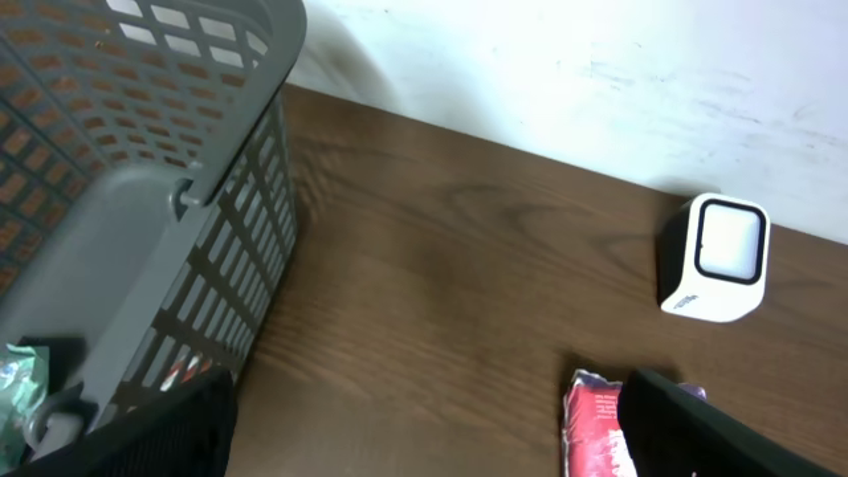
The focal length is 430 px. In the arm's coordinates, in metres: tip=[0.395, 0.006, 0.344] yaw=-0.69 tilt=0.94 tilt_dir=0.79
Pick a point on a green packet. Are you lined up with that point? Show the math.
Green packet: pixel (21, 358)
Going straight down, the gripper lands at: (382, 443)
Gap right in the image ≈ -0.307 m
Gap up in the image ≈ 0.061 m
Image right, in the arm's axes = (cos(yaw), sin(yaw)) = (cos(-0.69), sin(-0.69)) = (0.771, -0.637)
Image up, in the arm's axes = (-sin(yaw), cos(yaw)) = (0.637, 0.771)
Move = gap right × image right + gap up × image up = -0.307 × (0.771, -0.637) + 0.061 × (0.637, 0.771) = (-0.198, 0.243) m
Target = tip + move = (0.395, 0.006) + (-0.198, 0.243) = (0.197, 0.249) m
Length of the move = √((-0.198)² + 0.243²) = 0.313 m
Lined up (within 0.02 m)? 0.313 ≥ 0.02, so no
